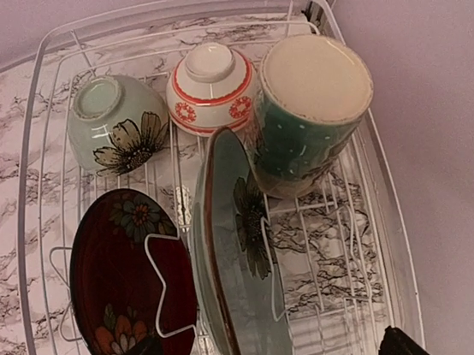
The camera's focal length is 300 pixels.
(1) If a marble started at the flower seen at <135, 145> and rolled straight toward the right edge of the photo, would it cross the photo's centre line?
Solution: Yes.
(2) After a top-bottom mirror of this image, would the flower seen at <135, 145> sit in the left or right half?
Solution: Left.
